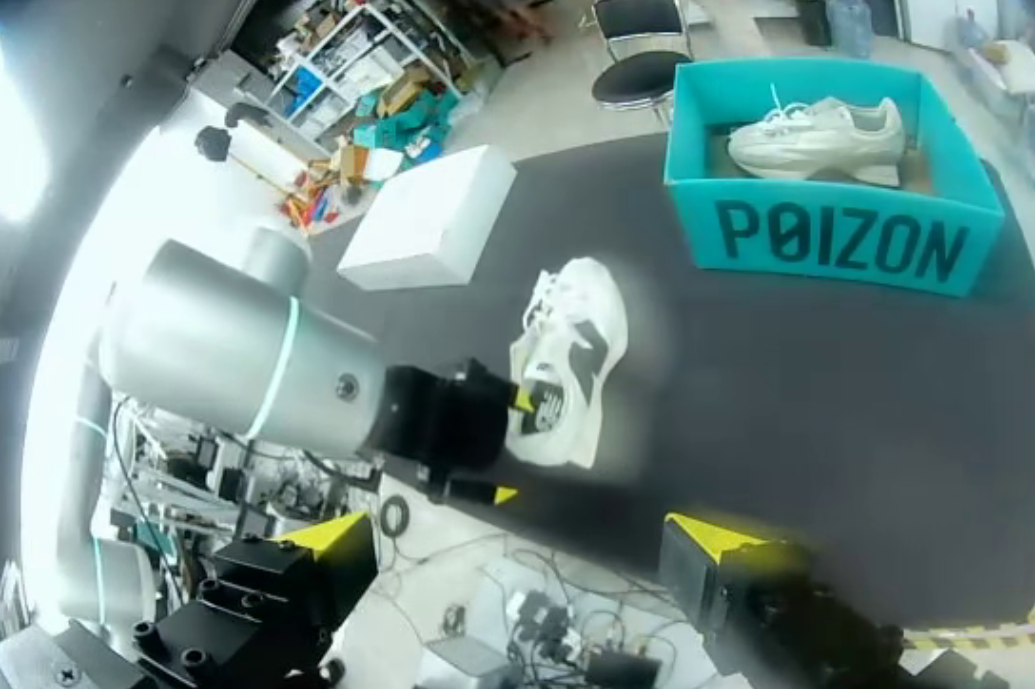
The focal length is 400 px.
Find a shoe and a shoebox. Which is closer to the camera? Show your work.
Shoe: at (566, 362), depth ≈ 45.9 cm
Shoebox: at (841, 229), depth ≈ 30.2 cm
Comparison: 30.2 < 45.9
Answer: shoebox
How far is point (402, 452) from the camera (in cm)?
28.7
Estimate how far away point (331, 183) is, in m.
3.866
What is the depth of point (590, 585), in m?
1.035
